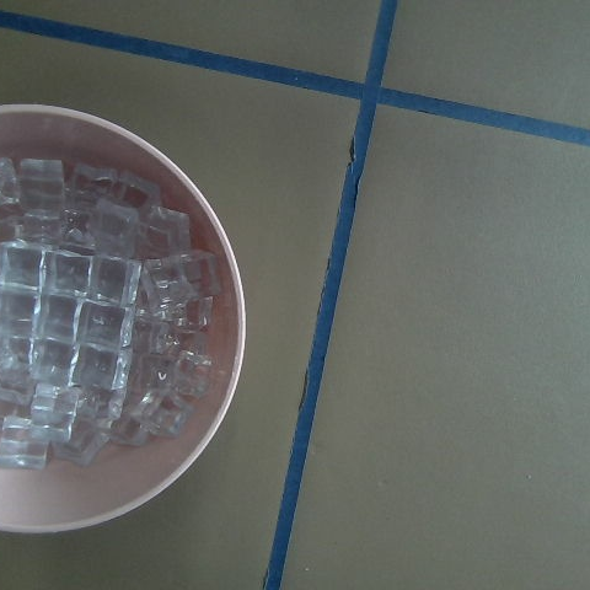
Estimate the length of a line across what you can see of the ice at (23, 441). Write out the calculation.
Actual size ≈ 2.5 cm
Edge pixels: (20, 467), (27, 420)
Size in pixels = √((27 - 20)² + (467 - 420)²) = 48 px
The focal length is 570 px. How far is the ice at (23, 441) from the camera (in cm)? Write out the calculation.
Distance = focal length · actual size / size in pixels = 570 · 2.5 / 48 = 29.7 cm
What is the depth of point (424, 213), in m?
0.361
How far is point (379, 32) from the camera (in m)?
0.355
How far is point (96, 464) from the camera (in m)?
0.316
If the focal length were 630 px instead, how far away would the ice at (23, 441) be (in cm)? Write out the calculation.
Distance = focal length · actual size / size in pixels = 630 · 2.5 / 48 = 32.8 cm
